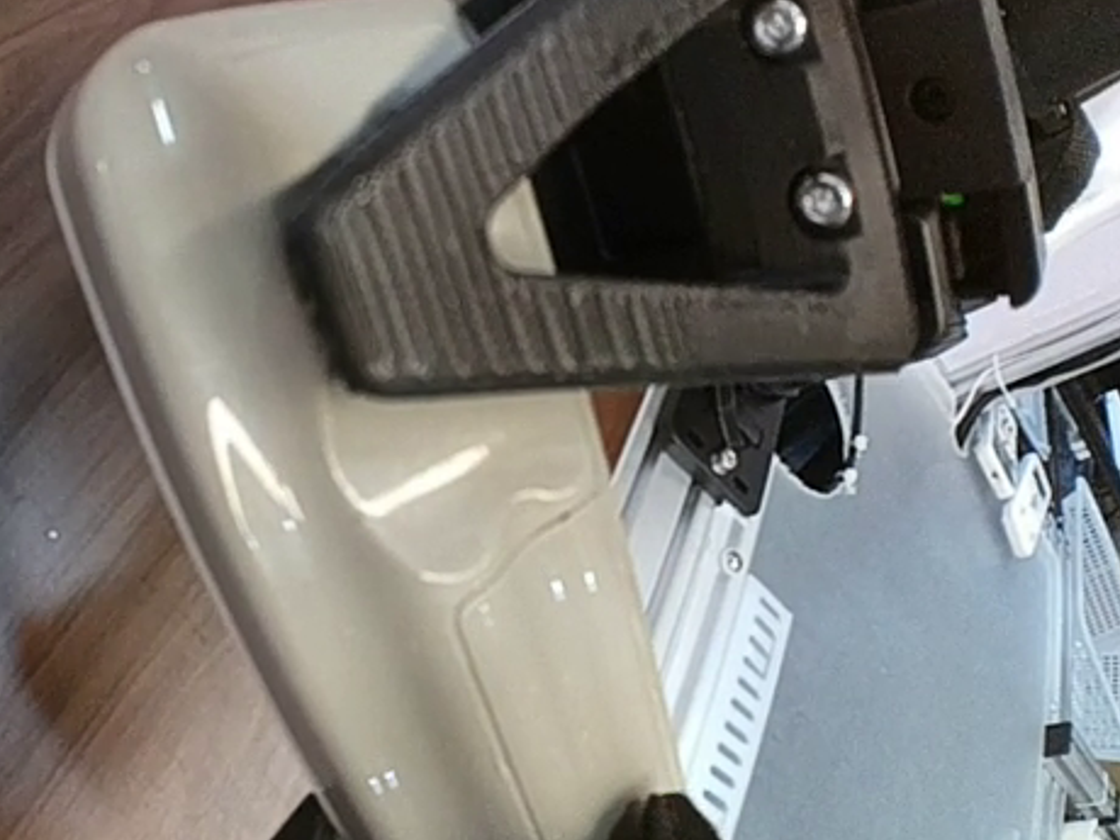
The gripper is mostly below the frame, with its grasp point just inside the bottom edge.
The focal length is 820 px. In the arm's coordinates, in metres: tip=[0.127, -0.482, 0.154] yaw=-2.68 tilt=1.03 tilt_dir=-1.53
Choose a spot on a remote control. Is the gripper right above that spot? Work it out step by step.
Remote control: at (247, 429)
Where the gripper would land: (497, 830)
Offset right in the picture ≈ -0.046 m
Offset up in the picture ≈ 0.031 m
Picture right, in the arm's axes = (cos(yaw), sin(yaw)) = (cos(-2.68), sin(-2.68)) = (-0.895, -0.445)
Picture up, in the arm's axes = (-sin(yaw), cos(yaw)) = (0.445, -0.895)
Move = offset right · picture right + offset up · picture up = -0.046 · (-0.895, -0.445) + 0.031 · (0.445, -0.895) = (0.055, -0.007) m
New position = tip + move = (0.127, -0.482) + (0.055, -0.007) = (0.182, -0.489) m
Length of the move = √(0.055² + (-0.007)²) = 0.055 m
Lined up (within 0.02 m)? 0.055 ≥ 0.02, so no
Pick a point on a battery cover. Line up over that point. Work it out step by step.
Battery cover: at (541, 721)
Where the gripper would land: (497, 830)
Offset right in the picture ≈ -0.011 m, ignoring height (the point only appears right of the landing spot because of the viewpoint)
Offset up in the picture ≈ 0.012 m
Picture right, in the arm's axes = (cos(yaw), sin(yaw)) = (cos(-2.68), sin(-2.68)) = (-0.895, -0.445)
Picture up, in the arm's axes = (-sin(yaw), cos(yaw)) = (0.445, -0.895)
Move = offset right · picture right + offset up · picture up = -0.011 · (-0.895, -0.445) + 0.012 · (0.445, -0.895) = (0.015, -0.006) m
New position = tip + move = (0.127, -0.482) + (0.015, -0.006) = (0.142, -0.488) m
Length of the move = √(0.015² + (-0.006)²) = 0.016 m
Lined up before moving (within 0.02 m)? 0.016 < 0.02, so yes
